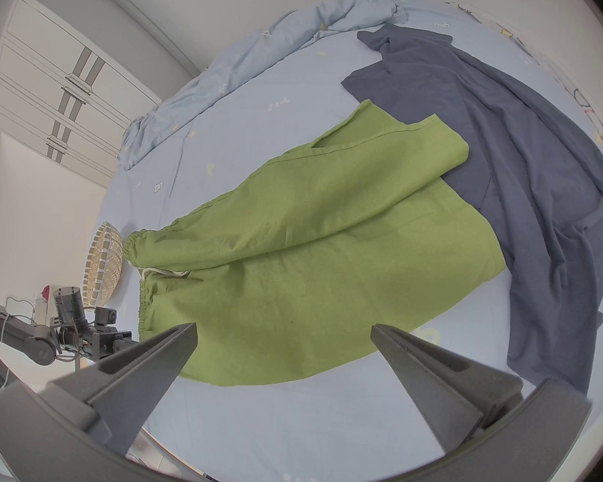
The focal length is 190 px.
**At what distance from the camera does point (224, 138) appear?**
382mm

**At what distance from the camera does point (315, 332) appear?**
189mm

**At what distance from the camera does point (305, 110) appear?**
309mm

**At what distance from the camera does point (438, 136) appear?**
182mm

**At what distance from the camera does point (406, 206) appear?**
190mm

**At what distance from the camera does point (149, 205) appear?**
433mm

